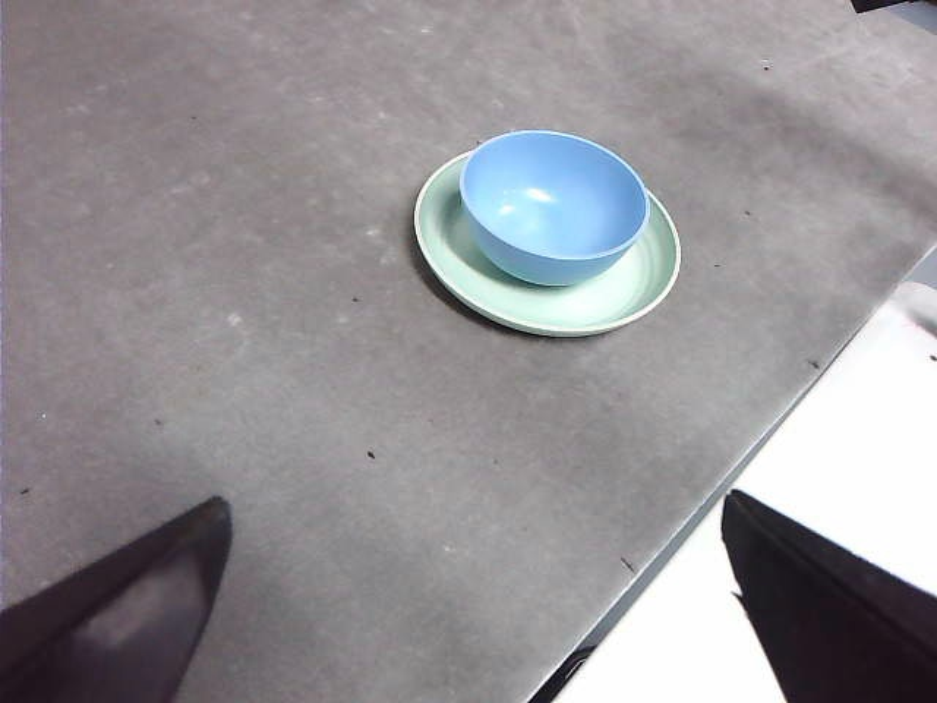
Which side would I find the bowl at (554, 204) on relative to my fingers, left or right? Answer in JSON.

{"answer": "right"}

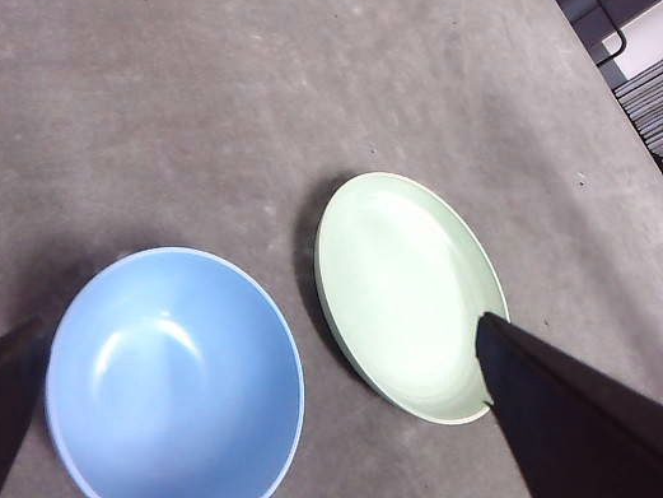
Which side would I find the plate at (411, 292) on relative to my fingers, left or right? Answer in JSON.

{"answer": "right"}

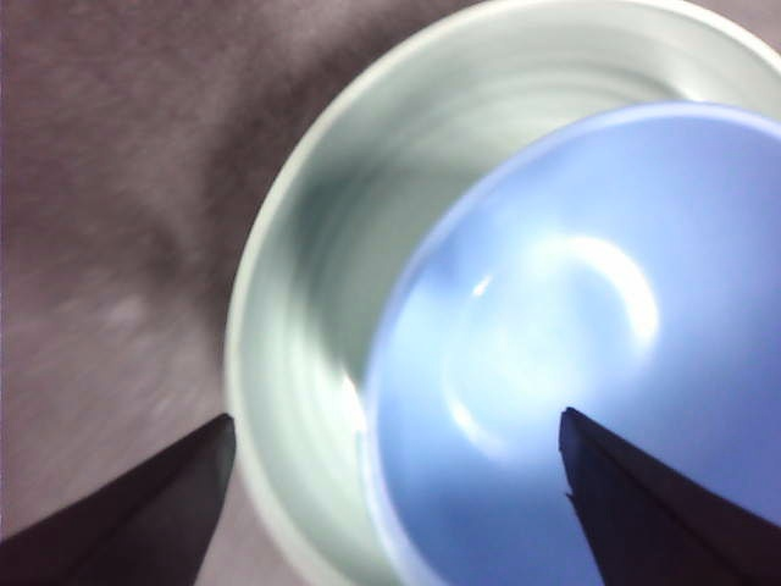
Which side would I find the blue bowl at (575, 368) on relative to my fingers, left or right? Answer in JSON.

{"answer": "right"}

